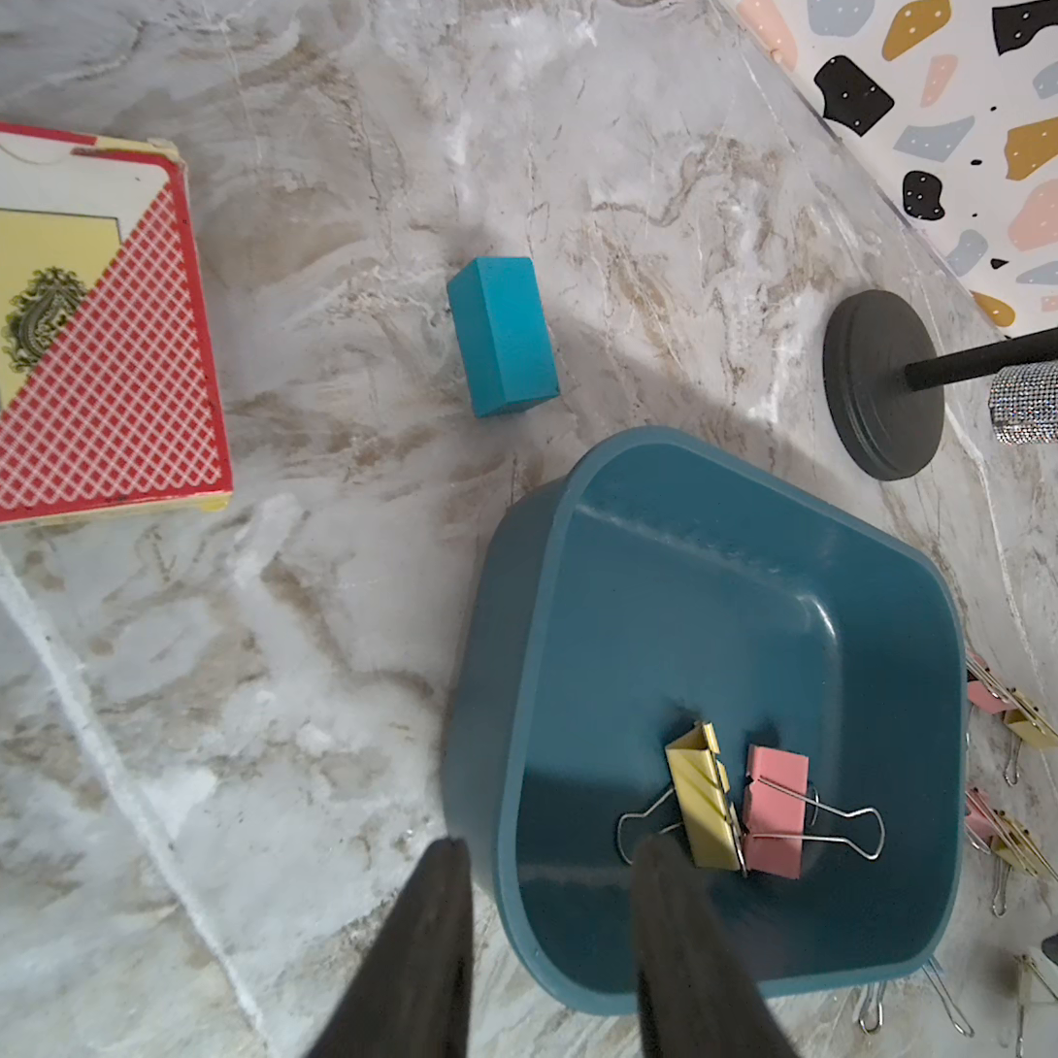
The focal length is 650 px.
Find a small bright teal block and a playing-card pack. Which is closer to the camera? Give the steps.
Small bright teal block: at (504, 340), depth ≈ 23.4 cm
Playing-card pack: at (32, 226), depth ≈ 16.4 cm
Comparison: 16.4 < 23.4
Closer: playing-card pack
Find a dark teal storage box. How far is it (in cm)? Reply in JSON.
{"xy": [678, 594], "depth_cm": 29.6}
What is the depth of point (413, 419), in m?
0.238
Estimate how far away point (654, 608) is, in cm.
28.7
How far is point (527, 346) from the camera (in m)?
0.239
